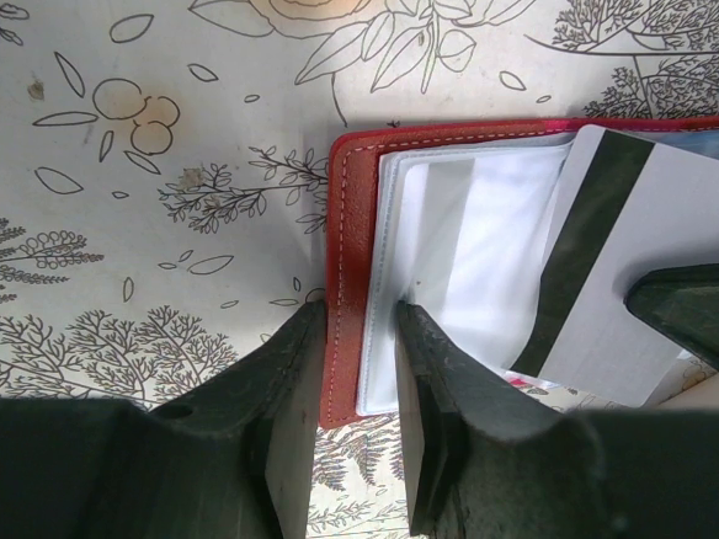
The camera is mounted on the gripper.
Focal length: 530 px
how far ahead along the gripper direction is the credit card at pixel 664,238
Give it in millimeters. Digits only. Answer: 15
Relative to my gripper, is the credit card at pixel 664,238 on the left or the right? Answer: right
